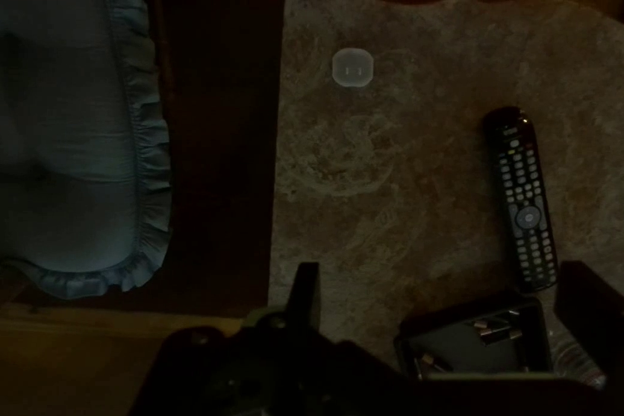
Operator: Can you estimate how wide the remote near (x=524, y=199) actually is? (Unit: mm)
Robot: 43
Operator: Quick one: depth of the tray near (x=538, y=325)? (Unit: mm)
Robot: 500
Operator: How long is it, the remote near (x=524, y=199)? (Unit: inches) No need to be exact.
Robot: 8
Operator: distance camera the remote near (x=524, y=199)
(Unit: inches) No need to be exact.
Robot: 18
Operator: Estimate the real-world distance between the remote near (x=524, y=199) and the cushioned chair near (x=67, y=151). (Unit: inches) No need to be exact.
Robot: 22
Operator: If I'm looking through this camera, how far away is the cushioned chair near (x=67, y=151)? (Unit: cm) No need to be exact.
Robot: 57
